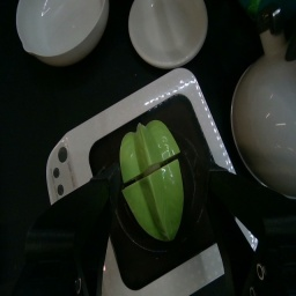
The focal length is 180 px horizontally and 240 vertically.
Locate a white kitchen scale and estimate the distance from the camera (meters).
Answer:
(82, 151), 0.223 meters

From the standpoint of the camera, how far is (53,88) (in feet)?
0.86

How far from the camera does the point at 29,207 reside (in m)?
0.23

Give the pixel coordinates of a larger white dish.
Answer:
[272, 110]

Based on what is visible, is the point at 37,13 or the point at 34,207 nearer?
the point at 34,207

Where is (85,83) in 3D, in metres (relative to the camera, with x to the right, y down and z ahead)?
(-0.090, -0.068, 0.259)

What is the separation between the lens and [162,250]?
0.20m

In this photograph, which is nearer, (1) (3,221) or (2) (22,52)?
(1) (3,221)

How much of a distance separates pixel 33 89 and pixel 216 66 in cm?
26.5

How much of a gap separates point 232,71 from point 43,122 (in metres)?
0.27

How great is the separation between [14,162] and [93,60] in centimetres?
15.0

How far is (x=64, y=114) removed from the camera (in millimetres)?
251

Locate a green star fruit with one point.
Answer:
(153, 186)

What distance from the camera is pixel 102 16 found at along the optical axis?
244 millimetres

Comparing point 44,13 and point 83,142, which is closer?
point 83,142

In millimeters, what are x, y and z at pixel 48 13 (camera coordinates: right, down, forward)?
(-158, -158, 284)

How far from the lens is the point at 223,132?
0.757 feet

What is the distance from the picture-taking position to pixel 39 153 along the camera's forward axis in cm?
24.2

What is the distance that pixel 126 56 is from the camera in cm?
26.5

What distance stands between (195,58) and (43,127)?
22.5 centimetres
